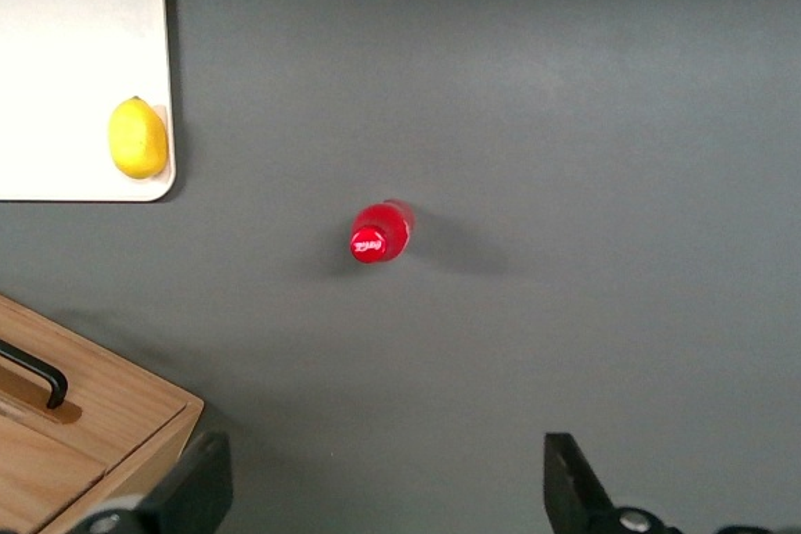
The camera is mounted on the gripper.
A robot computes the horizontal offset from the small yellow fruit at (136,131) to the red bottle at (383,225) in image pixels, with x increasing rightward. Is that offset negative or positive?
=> positive
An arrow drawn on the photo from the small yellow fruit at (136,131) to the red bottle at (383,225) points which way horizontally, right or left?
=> right
